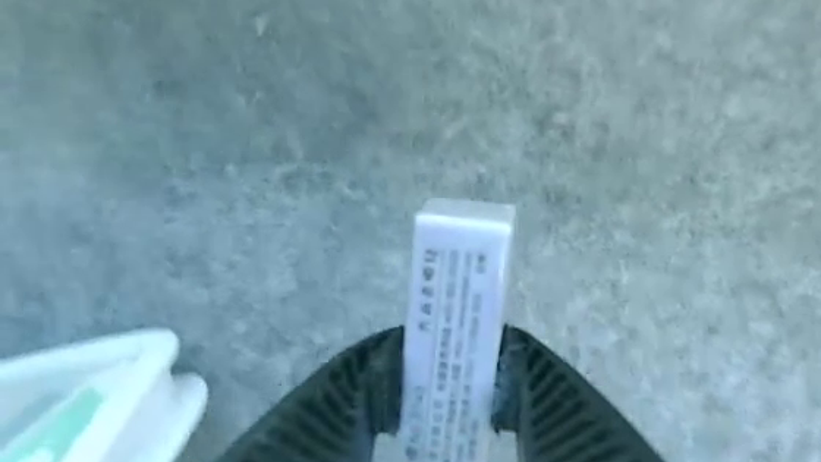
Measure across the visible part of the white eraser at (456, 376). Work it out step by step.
Real size ≈ 1.6 cm
Edges: (403, 371), (495, 381)
Size in the image = √((495 - 403)² + (381 - 371)²) = 93 px
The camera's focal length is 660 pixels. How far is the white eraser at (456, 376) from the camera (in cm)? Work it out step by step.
Depth = focal length · real size / size in the image = 660 · 1.6 / 93 = 11.4 cm
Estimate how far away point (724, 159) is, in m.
0.187
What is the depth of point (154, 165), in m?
0.205
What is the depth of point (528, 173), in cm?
19.3
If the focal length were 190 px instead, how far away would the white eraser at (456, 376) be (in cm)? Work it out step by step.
Depth = focal length · real size / size in the image = 190 · 1.6 / 93 = 3.3 cm
